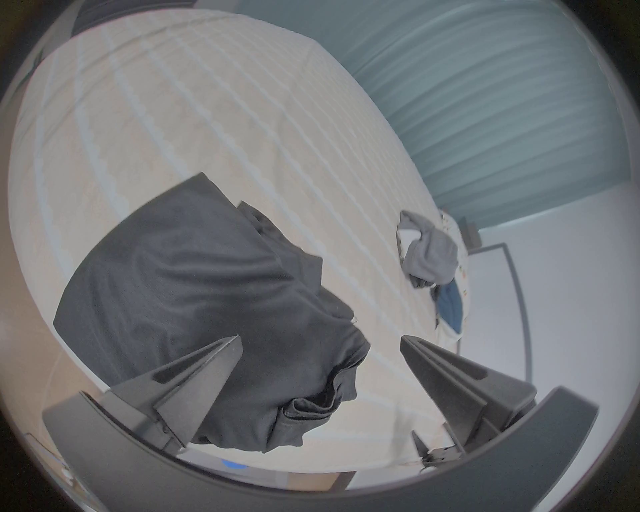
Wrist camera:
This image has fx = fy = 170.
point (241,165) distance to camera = 8 inches
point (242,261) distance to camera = 7 inches
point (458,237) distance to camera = 37 inches
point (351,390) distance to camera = 9 inches
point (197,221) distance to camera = 6 inches
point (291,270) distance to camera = 8 inches
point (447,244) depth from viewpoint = 16 inches
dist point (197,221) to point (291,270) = 4 inches
